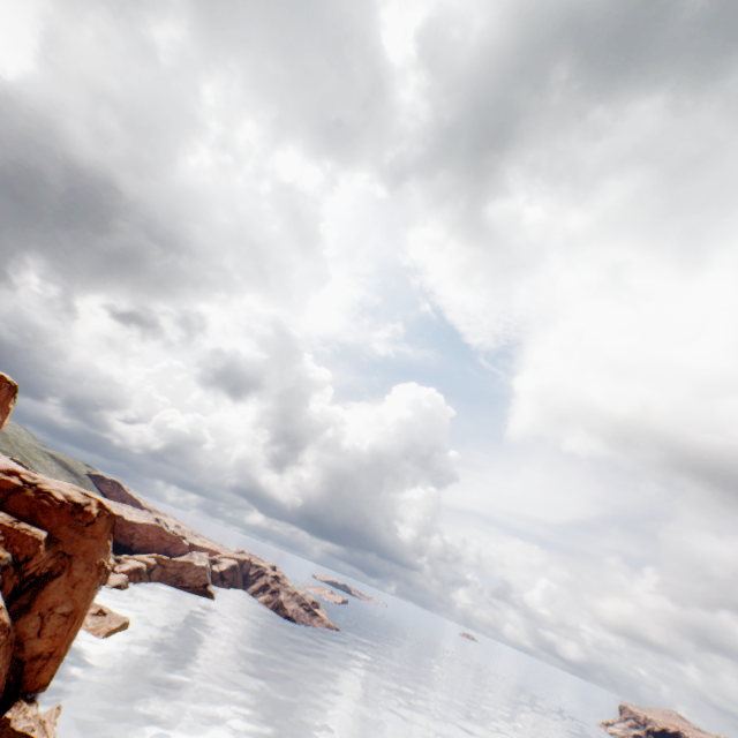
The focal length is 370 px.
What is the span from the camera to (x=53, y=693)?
42.2 meters

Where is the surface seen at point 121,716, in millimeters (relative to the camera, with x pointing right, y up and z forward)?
(-28761, -40426, 42906)

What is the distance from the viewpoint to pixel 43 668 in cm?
4141

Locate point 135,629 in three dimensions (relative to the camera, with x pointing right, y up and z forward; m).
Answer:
(-42.79, -47.65, 67.62)

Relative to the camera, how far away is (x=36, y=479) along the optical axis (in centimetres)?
4497

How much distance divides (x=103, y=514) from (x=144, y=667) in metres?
26.2

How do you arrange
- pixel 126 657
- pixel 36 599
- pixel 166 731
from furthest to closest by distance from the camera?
pixel 126 657 > pixel 166 731 > pixel 36 599

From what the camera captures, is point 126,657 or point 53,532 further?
point 126,657

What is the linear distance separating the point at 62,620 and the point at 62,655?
524 cm

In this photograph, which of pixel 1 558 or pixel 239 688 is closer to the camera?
pixel 1 558

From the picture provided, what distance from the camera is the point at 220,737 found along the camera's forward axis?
46.4m

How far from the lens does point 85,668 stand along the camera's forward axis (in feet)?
162

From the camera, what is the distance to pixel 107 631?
60.4 metres

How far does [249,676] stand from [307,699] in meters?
11.3

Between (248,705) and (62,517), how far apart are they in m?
40.8

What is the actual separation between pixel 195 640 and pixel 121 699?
30485mm

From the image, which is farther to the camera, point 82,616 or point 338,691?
point 338,691

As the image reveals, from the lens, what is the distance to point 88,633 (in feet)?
193

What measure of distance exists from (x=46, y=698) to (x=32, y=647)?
6.57 m

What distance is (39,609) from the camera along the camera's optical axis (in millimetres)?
40750

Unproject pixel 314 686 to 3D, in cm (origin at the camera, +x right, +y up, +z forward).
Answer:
(-1106, -6414, 7450)

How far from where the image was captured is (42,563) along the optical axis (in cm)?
4022

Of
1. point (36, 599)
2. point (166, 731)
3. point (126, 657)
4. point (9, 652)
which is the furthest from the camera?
point (126, 657)
